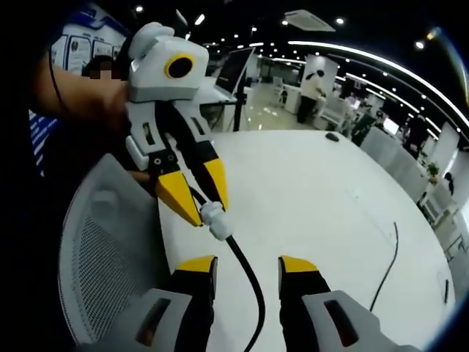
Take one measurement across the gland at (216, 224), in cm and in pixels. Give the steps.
Real span ≈ 3.4 cm
Opposite edges: (207, 201), (223, 240)
Span in pixels = sqrt((223 - 207)^2 + (240 - 201)^2) = 42 px
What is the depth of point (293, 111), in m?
3.854
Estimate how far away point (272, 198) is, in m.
0.398
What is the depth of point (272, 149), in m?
0.595
